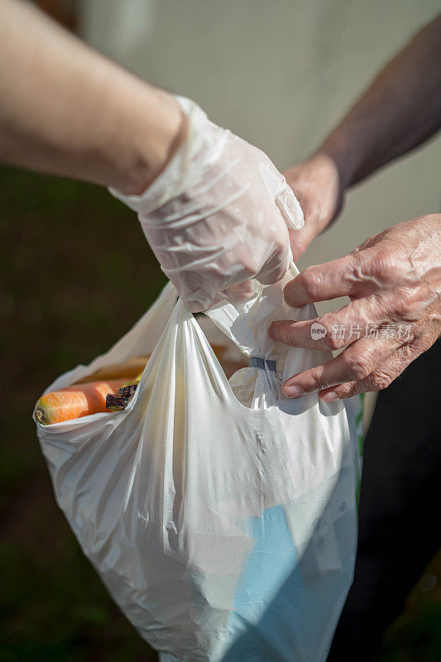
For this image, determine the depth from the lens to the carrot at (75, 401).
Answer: 560 millimeters
